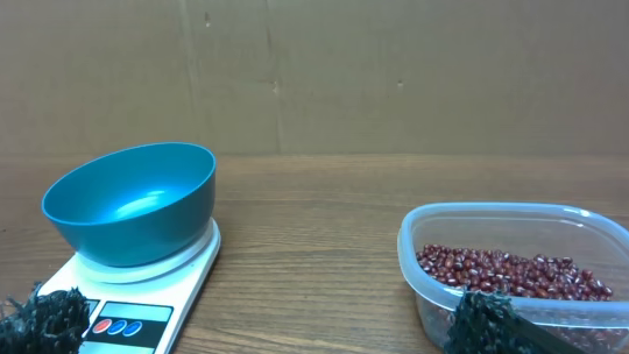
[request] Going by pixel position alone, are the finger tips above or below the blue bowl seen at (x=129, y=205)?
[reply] below
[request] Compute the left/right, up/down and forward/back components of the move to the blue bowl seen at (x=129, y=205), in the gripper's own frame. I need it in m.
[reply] left by 0.17 m; down by 0.15 m; forward by 0.31 m
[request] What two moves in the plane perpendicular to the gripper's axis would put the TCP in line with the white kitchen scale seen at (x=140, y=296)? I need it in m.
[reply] left by 0.12 m; down by 0.17 m
